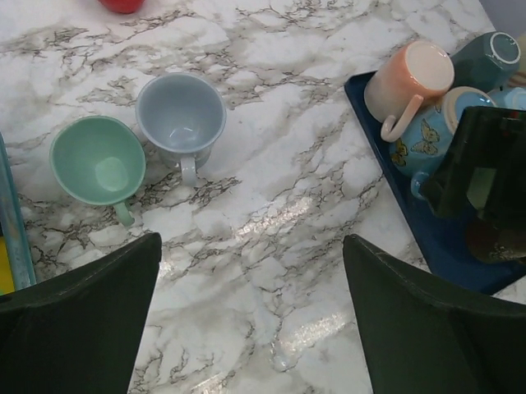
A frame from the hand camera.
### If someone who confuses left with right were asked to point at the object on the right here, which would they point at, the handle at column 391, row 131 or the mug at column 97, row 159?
the mug

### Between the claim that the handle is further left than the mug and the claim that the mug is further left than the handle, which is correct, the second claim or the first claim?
the second claim

